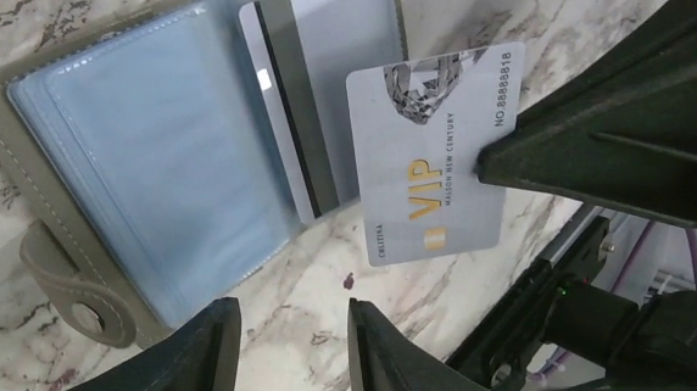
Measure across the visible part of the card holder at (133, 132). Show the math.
Real size ≈ 9.6 cm
Edge pixels: (161, 1), (268, 259)
Apparent size = √((268 − 161)² + (259 − 1)²) = 279 px
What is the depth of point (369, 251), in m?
0.188
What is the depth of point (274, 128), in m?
0.172
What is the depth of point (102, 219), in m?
0.145
